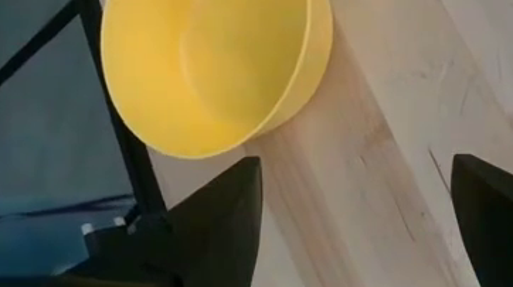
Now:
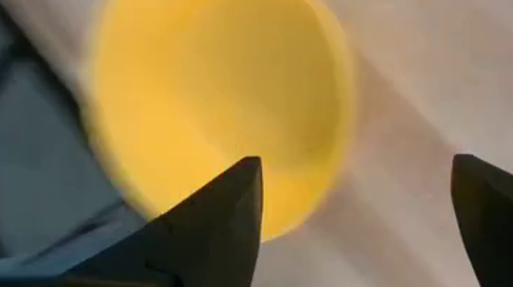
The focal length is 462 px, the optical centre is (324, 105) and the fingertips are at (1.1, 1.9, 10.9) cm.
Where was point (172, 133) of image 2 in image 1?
[162, 64]
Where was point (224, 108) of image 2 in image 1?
[215, 57]
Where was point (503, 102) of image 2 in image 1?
[445, 102]
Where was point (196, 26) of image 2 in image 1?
out of view
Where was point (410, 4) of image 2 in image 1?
out of view
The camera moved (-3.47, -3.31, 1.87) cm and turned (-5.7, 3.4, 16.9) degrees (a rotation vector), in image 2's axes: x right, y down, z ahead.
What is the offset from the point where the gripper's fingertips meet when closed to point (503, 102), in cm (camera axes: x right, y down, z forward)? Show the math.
Same point in image 1: (445, 102)
Lens distortion: small
With the camera's turn undone = (445, 102) rotated by (5.7, -3.4, -16.9) degrees = (405, 26)
Shift in x = 405 - 503 = -98 px
Pixels from centre = 405 - 324 = 81 px
Depth = (focal length × move right - pixels from centre × move ahead) / shift = (462 × (-3.47) - 81 × 1.87) / (-98) = (-1603.14 - 151.47) / (-98) = -1754.61 / (-98) = 17.9 cm
Right of the camera = (x - centre x) × depth / focal length = (503 - 324) × 17.9 / 462 = 6.9 cm
Down from the camera = (y - centre y) × depth / focal length = (102 - 105) × 17.9 / 462 = -0.1 cm
From the fingertips = (right, down, depth) - fingertips = (6.9, -0.1, 17.9) - (1.1, 1.9, 10.9) = (5.8, -2.0, 7.0) cm
Is that point where the fingertips would close? no
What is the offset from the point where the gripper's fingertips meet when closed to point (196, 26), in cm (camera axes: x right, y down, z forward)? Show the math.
Same point in image 1: out of view, so can't triangulate
Estimated depth ≈ 21.8 cm
Right of the camera = (x - centre x) × depth / focal length = (196 - 324) × 21.8 / 462 = -6.0 cm
Down from the camera = (y - centre y) × depth / focal length = (26 - 105) × 21.8 / 462 = -3.7 cm
From the fingertips = (right, down, depth) - fingertips = (-6.0, -3.7, 21.8) - (1.1, 1.9, 10.9) = (-7.1, -5.6, 10.9) cm
Is that point where the fingertips would close? no
